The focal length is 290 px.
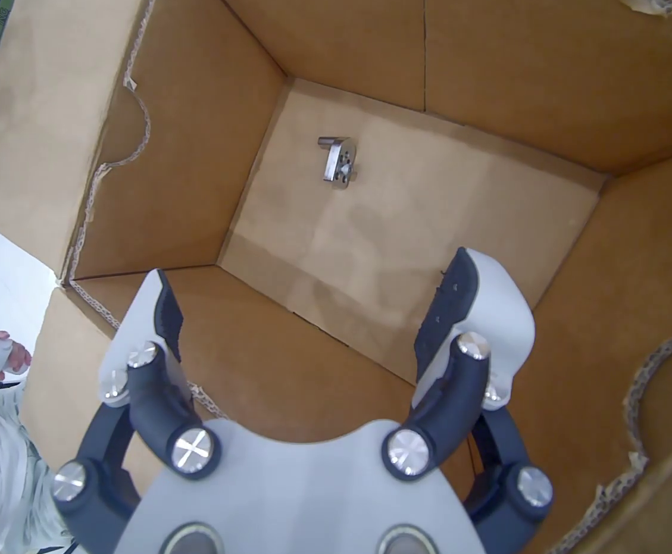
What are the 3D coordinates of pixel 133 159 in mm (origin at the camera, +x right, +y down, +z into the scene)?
(-140, -80, 174)

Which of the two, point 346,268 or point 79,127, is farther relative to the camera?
point 346,268

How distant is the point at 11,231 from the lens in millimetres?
173

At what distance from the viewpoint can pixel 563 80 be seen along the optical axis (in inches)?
5.17

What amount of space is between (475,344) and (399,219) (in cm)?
19.1

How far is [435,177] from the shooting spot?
24.1 cm

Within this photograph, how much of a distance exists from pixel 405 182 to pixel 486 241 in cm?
8.4

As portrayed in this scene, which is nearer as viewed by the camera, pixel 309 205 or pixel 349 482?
pixel 349 482

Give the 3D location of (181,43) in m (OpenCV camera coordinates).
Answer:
(-0.102, -0.154, 0.161)

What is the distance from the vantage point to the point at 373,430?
64mm

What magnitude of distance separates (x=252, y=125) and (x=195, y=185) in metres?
0.083

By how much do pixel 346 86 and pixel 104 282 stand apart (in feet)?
0.838

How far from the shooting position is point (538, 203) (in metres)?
0.221

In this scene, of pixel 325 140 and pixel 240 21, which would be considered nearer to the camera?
pixel 240 21

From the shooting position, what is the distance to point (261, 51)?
220 millimetres

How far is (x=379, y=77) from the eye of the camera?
7.97 inches

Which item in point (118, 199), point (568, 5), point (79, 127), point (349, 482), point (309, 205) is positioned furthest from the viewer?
point (309, 205)

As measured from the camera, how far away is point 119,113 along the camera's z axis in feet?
0.501

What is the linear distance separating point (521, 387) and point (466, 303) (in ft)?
0.523

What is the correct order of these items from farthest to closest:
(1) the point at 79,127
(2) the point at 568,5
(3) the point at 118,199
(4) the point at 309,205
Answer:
(4) the point at 309,205, (3) the point at 118,199, (1) the point at 79,127, (2) the point at 568,5

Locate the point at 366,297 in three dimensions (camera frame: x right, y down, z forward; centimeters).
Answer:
(2.6, 1.9, 27.3)

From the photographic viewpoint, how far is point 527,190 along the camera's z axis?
22.2cm

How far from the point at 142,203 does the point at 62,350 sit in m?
0.116
